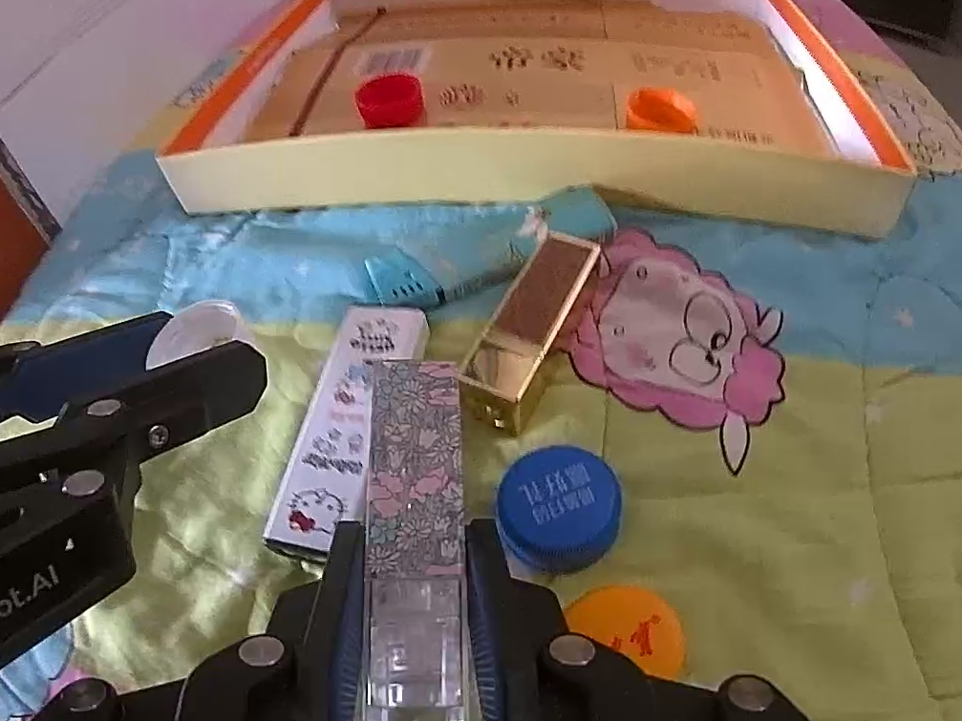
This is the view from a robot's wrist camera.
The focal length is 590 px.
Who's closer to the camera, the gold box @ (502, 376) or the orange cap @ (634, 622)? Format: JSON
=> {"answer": "orange cap"}
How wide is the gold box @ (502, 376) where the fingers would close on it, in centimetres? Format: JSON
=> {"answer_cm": 1.9}
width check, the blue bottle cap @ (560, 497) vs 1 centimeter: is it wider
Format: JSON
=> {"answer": true}
